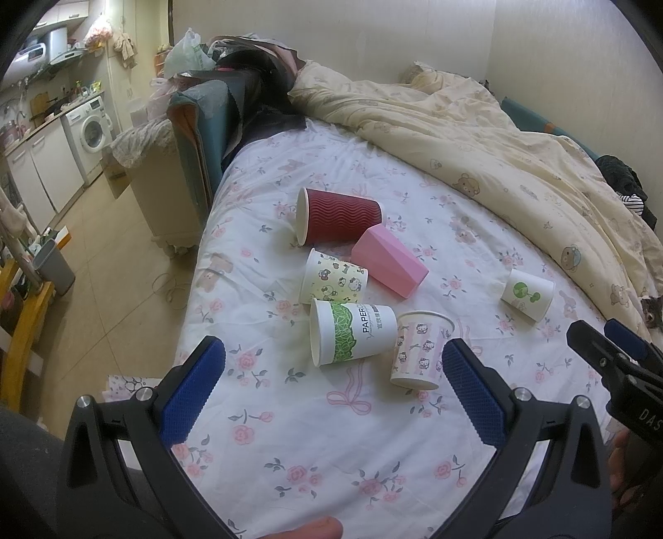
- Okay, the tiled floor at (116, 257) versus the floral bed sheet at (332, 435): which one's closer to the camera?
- the floral bed sheet
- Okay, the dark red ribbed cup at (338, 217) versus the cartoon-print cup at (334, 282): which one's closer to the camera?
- the cartoon-print cup
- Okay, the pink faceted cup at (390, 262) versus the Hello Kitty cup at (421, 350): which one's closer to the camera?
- the Hello Kitty cup
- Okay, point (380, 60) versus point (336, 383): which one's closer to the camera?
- point (336, 383)
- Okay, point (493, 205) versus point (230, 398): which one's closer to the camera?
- point (230, 398)
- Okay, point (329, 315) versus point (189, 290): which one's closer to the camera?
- point (329, 315)
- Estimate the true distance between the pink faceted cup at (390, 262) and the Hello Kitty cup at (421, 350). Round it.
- 0.12m
